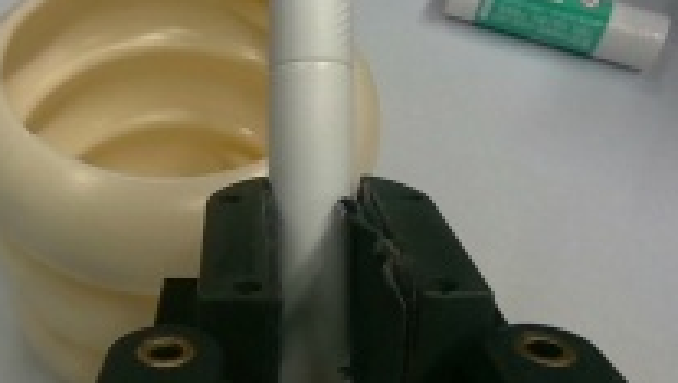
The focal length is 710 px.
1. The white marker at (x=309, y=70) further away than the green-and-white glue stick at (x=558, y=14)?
no
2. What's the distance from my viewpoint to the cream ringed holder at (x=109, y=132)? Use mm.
227 millimetres
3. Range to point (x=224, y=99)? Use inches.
9 inches
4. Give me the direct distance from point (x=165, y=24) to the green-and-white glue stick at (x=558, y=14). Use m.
0.20 metres
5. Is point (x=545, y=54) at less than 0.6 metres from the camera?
yes
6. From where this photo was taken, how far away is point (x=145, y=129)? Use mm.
233 millimetres
